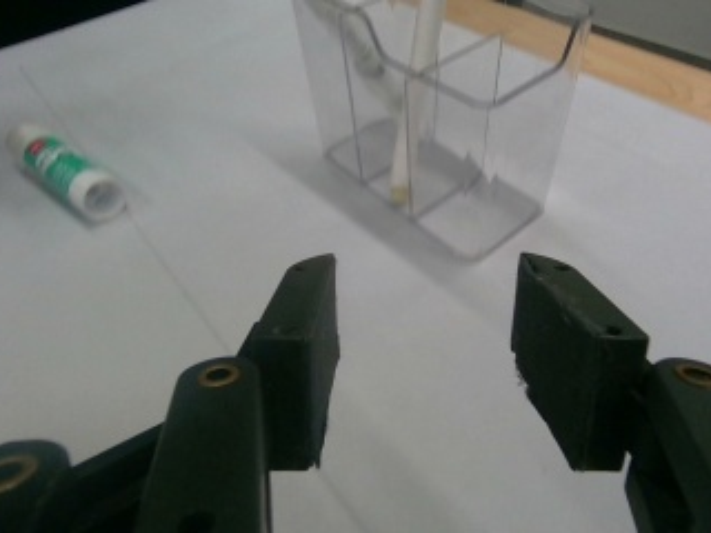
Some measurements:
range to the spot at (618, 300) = 20.8 cm
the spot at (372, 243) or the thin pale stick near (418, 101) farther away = the spot at (372, 243)
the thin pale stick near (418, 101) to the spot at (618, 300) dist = 12.4 cm
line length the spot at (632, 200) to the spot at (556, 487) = 15.9 cm
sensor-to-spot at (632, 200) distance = 24.6 cm
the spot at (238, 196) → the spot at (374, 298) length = 11.0 cm
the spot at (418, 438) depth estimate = 18.0 cm
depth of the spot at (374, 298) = 22.4 cm
